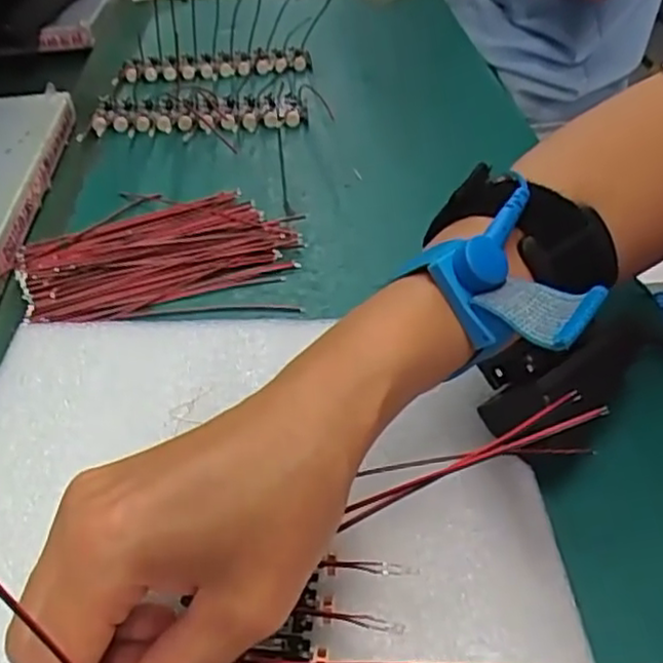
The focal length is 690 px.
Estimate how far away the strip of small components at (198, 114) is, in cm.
51.4
